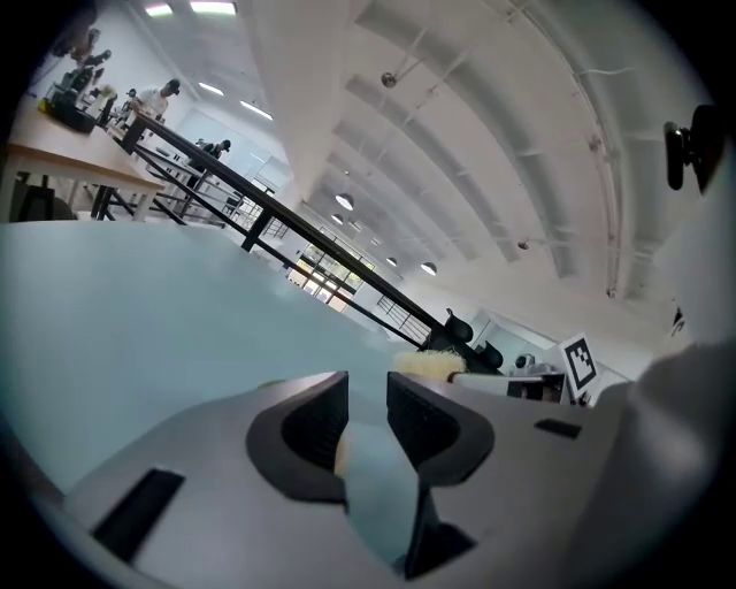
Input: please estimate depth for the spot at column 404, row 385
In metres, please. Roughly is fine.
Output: 0.08 metres
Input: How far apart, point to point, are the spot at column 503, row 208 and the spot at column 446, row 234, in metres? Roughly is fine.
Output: 1.98 metres
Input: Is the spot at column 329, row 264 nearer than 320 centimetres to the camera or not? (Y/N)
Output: N
